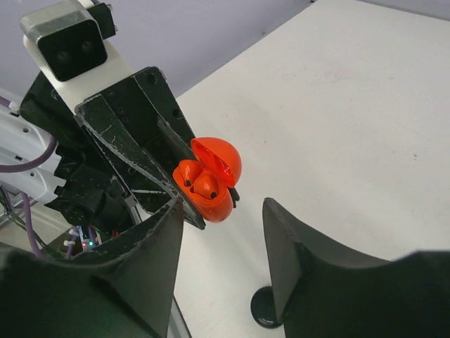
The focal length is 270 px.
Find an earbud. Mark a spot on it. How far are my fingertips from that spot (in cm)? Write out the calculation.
Where the fingertips would meet: at (223, 203), depth ≈ 14.9 cm
Earbud: at (191, 169), depth ≈ 17.5 cm
Ahead = object depth − fingertip depth = 17.5 − 14.9 = 2.6 cm
Right of the fingertips ≈ -2.1 cm
Down from the fingertips ≈ -1.9 cm
Straight-line distance = √(ahead² + right² + down²) = √(2.6² + (-2.1)² + (-1.9)²) = 3.8 cm
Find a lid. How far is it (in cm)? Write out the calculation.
Pixel: (214, 153)
Edge pixels: (208, 168), (230, 143)
Apparent size = √((230 − 208)² + (168 − 143)²) = 33 px
Physical size ≈ 2.1 cm
Depth = focal length × physical size / apparent size = 270 × 2.1 / 33 = 17.2 cm
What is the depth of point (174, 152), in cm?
22.7
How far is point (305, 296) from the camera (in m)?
0.072
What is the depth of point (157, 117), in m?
0.228
